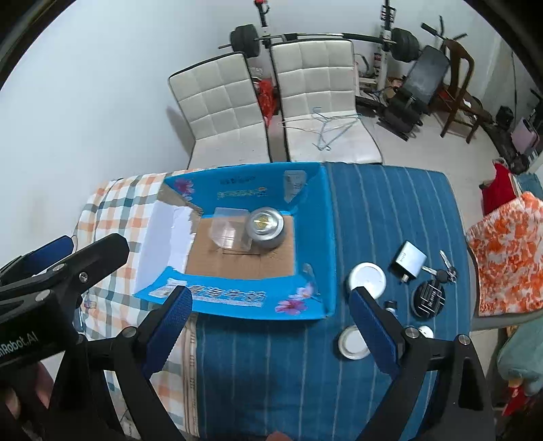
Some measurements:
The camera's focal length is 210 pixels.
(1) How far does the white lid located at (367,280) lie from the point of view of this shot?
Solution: That's 34.0cm.
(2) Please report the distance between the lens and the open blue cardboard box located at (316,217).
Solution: 34.4cm or so.
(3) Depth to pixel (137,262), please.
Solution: About 47.3cm from the camera.
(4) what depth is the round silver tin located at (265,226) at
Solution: Estimated at 37.9cm.
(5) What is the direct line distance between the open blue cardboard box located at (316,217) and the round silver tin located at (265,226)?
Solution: Around 9.3cm.
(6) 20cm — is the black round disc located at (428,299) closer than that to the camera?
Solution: No
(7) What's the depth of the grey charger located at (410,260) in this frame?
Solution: Depth: 33.6cm.
